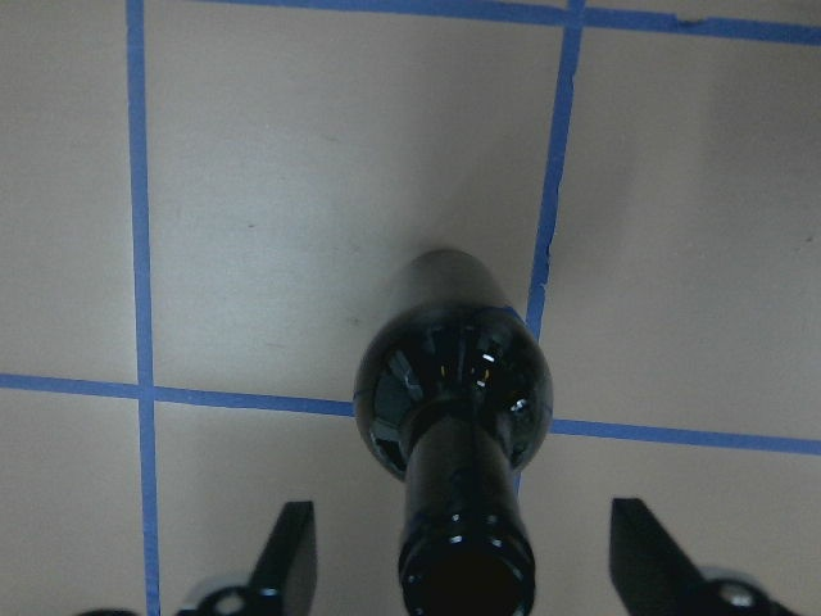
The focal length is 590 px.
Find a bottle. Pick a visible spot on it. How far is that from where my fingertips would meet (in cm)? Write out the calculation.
Where the fingertips would meet: pixel (459, 523), depth: about 16.0 cm
Bottle: pixel (454, 392), depth: about 18.7 cm
Ahead = object depth - fingertip depth = 18.7 - 16.0 = 2.7 cm
Right of the fingertips: about 0.0 cm
Down from the fingertips: about -3.2 cm
Total distance = sqrt(ahead^2 + right^2 + down^2) = sqrt(2.7^2 + 0.0^2 + (-3.2)^2) = 4.2 cm
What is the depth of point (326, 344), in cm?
37.3
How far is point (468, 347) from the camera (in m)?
0.198
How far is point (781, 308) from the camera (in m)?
0.355
